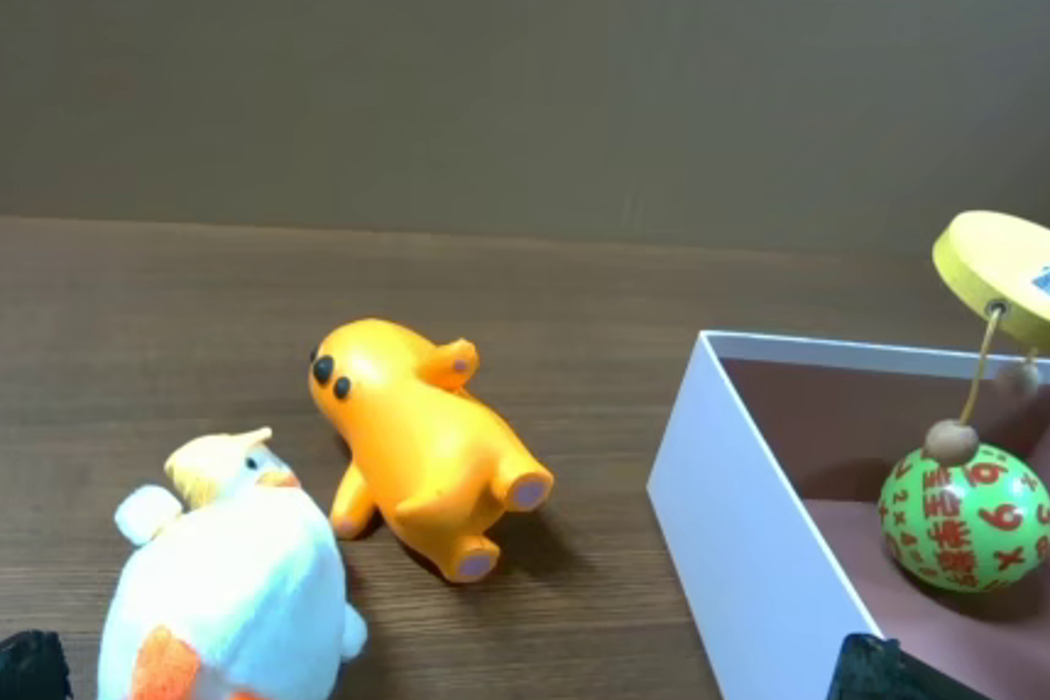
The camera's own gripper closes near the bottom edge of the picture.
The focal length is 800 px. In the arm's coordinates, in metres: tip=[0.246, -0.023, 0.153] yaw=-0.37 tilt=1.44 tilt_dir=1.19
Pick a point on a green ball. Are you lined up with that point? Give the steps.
Green ball: at (970, 512)
Where the gripper would land if it went straight down: below the image
Gap right in the image ≈ 0.226 m
Gap up in the image ≈ 0.180 m
Image right, in the arm's axes = (cos(yaw), sin(yaw)) = (cos(-0.37), sin(-0.37)) = (0.932, -0.362)
Image up, in the arm's axes = (-sin(yaw), cos(yaw)) = (0.362, 0.932)
Move = gap right × image right + gap up × image up = 0.226 × (0.932, -0.362) + 0.180 × (0.362, 0.932) = (0.276, 0.086) m
Goal = tip + move = (0.246, -0.023) + (0.276, 0.086) = (0.522, 0.063) m
Length of the move = √(0.276² + 0.086²) = 0.289 m
Lined up (within 0.02 m)? 0.289 ≥ 0.02, so no
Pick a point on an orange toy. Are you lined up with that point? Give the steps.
Orange toy: at (441, 471)
Where the gripper would land if it went straight down: below the image
Gap right in the image ≈ 0.010 m
Gap up in the image ≈ 0.177 m
Image right, in the arm's axes = (cos(yaw), sin(yaw)) = (cos(-0.37), sin(-0.37)) = (0.932, -0.362)
Image up, in the arm's axes = (-sin(yaw), cos(yaw)) = (0.362, 0.932)
Move = gap right × image right + gap up × image up = 0.010 × (0.932, -0.362) + 0.177 × (0.362, 0.932) = (0.073, 0.161) m
Goal = tip + move = (0.246, -0.023) + (0.073, 0.161) = (0.319, 0.138) m
Length of the move = √(0.073² + 0.161²) = 0.177 m
Lined up (within 0.02 m)? 0.177 ≥ 0.02, so no
